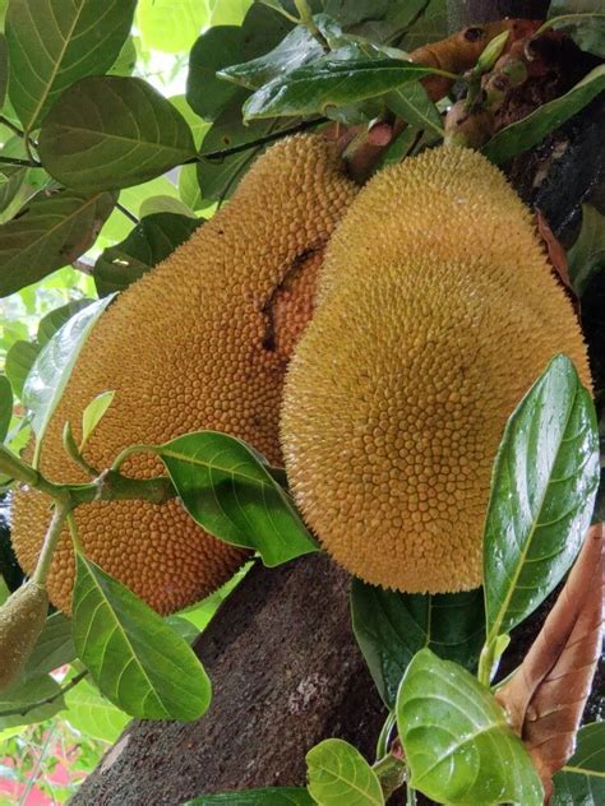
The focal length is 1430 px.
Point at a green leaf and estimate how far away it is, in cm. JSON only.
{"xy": [540, 496], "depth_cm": 78.8}
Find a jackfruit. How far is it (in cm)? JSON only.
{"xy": [193, 373], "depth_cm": 104.2}
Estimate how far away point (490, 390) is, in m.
0.83
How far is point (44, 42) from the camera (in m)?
1.12
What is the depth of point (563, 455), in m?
0.79
